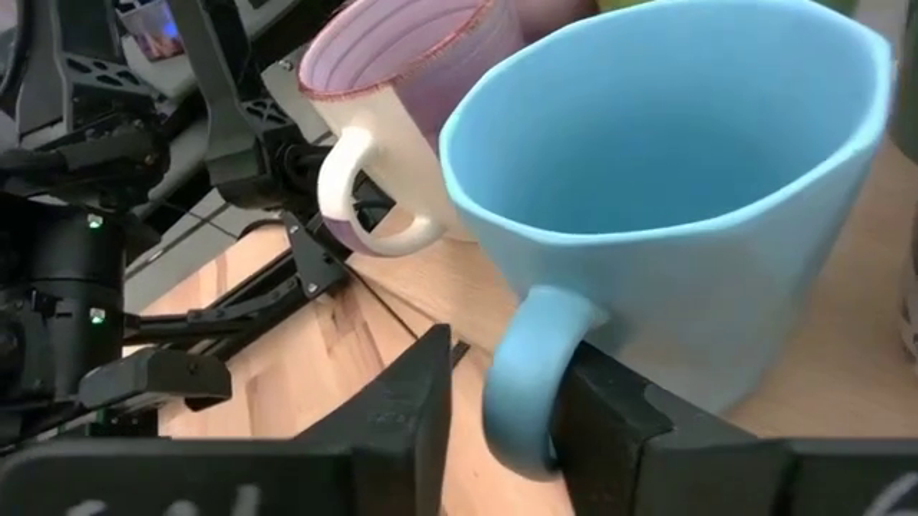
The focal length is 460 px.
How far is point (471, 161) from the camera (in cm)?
11.0
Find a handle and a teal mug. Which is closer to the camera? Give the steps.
Handle: pixel (555, 316), depth ≈ 8.5 cm
Teal mug: pixel (657, 145), depth ≈ 12.8 cm
Compare the depths: 8.5 < 12.8
Closer: handle
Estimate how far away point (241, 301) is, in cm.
49.2
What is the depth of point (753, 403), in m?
0.14
